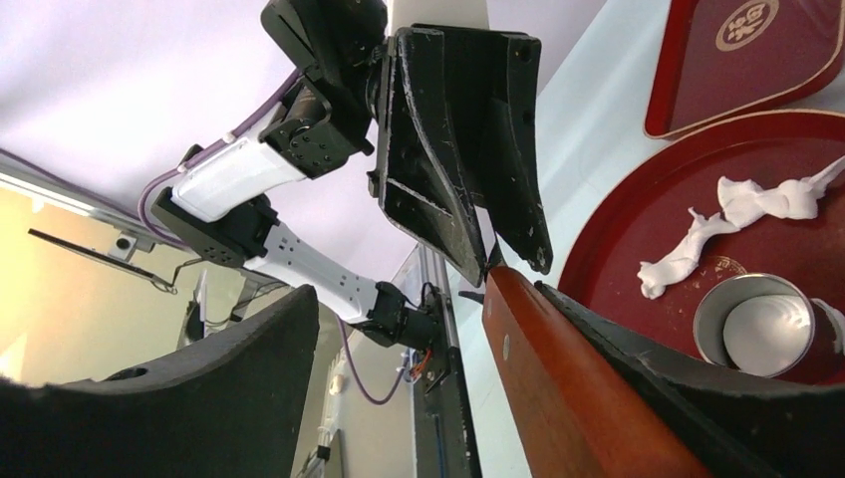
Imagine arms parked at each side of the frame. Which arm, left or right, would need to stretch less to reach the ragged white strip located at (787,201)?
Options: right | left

right

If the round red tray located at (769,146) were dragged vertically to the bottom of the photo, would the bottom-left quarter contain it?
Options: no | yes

no

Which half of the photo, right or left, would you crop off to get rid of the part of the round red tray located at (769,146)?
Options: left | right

right

